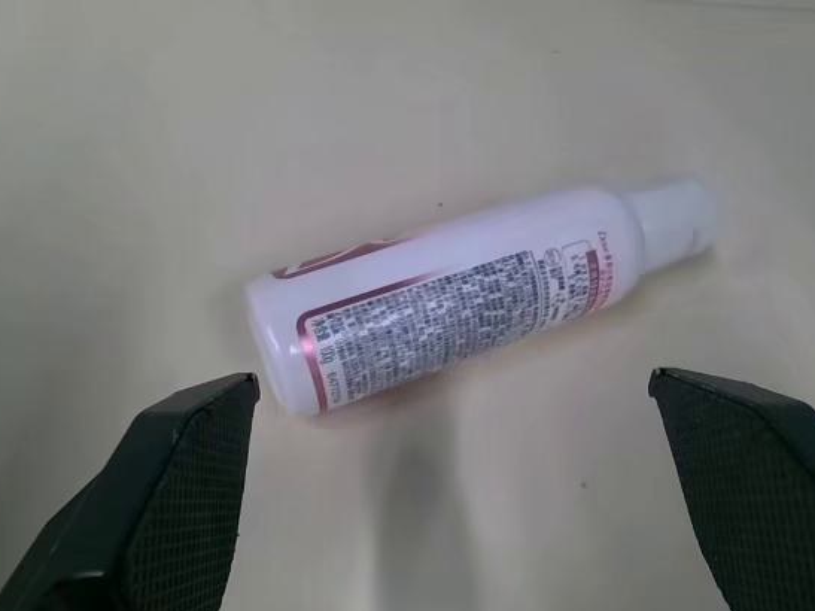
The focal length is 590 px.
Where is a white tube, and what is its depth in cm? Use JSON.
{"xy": [358, 321], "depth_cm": 15.8}
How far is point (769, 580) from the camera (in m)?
0.070
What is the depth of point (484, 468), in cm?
16.7
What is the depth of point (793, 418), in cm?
7.2
